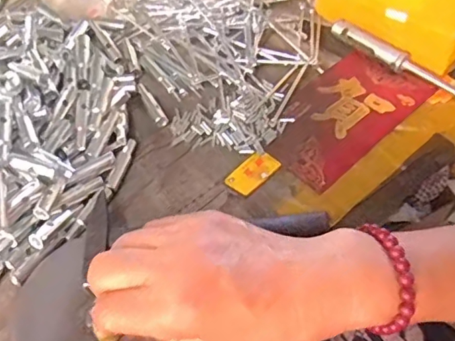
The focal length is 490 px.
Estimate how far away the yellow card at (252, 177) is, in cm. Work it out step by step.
Edge pixels: (232, 190), (271, 155)
Actual size ≈ 4.3 cm
Size in pixels = √((271 − 232)² + (190 − 155)²) = 52 px
Distance = focal length × actual size / size in pixels = 490 × 4.3 / 52 = 40.5 cm
